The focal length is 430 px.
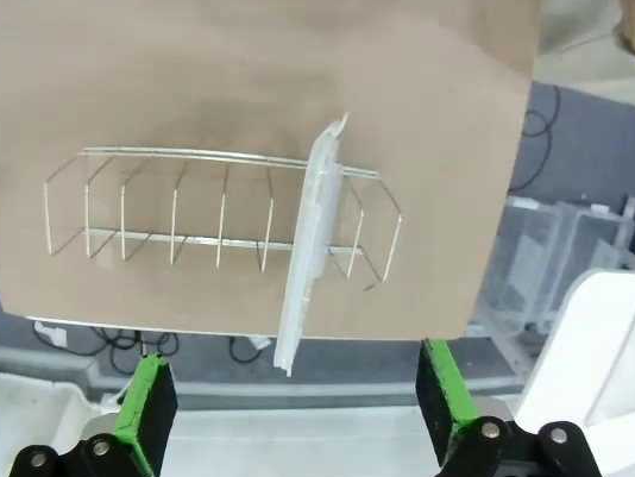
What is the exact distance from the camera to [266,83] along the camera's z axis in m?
0.40

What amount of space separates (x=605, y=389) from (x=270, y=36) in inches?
32.74

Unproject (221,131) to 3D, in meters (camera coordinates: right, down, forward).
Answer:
(-0.093, -0.105, 0.406)

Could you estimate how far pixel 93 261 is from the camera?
1.428 ft

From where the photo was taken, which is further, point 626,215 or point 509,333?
point 626,215

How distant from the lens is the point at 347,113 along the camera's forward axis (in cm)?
41.6

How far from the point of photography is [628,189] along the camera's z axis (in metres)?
1.55

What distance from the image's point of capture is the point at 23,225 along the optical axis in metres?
0.41

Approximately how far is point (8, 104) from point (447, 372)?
47.0cm

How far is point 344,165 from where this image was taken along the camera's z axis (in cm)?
43.6

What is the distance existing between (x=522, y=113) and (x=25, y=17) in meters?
0.54

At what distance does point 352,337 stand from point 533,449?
1.417 feet

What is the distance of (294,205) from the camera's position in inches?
17.41

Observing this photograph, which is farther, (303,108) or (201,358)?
(201,358)

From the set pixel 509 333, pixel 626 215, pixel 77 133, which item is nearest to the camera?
pixel 77 133

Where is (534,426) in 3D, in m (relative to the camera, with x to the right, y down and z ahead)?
(0.404, 0.341, 0.675)

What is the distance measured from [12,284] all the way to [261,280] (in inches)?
12.20

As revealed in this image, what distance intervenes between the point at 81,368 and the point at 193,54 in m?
1.54

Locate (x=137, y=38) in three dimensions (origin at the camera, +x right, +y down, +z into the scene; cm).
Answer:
(-17.1, -19.4, 36.0)

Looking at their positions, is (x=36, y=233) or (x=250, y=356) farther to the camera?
(x=250, y=356)

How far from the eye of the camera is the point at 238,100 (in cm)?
39.8

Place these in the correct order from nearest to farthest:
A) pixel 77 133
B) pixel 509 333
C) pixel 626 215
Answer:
pixel 77 133 < pixel 509 333 < pixel 626 215

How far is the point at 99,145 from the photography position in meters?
0.39
